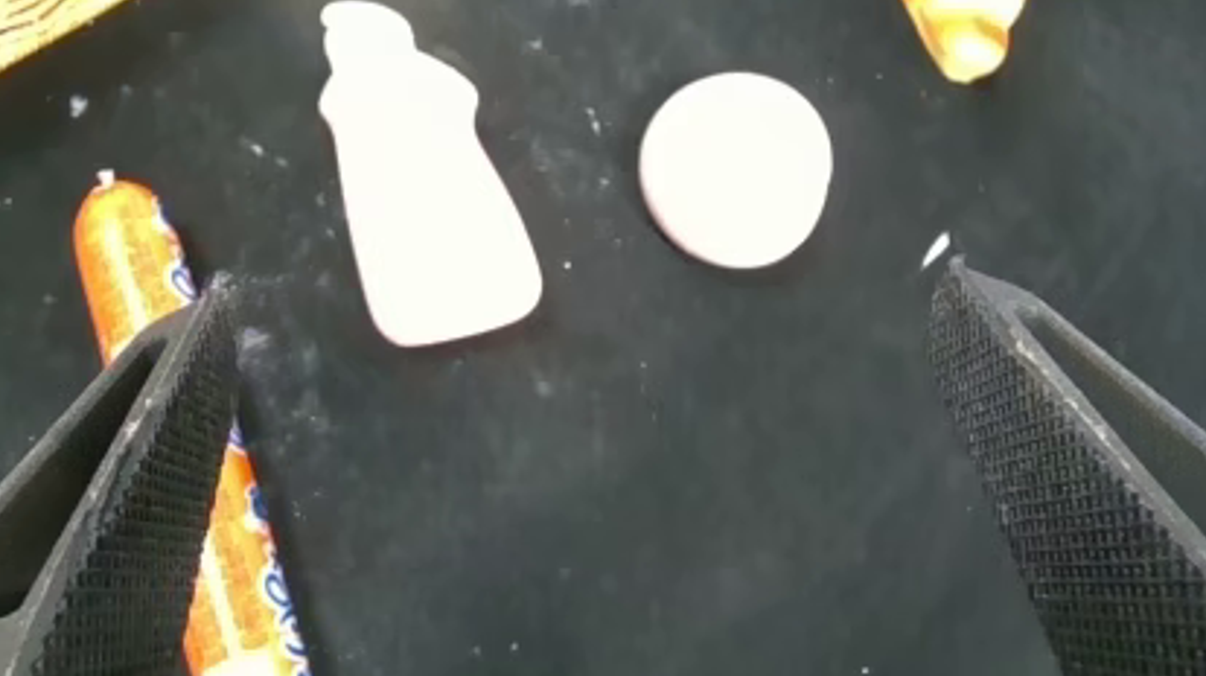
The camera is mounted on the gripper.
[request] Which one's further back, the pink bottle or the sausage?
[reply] the pink bottle
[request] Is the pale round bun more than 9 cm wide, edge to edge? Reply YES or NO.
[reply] NO
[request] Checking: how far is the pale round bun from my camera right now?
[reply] 32.3 cm
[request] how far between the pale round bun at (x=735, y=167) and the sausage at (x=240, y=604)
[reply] 21.1 cm
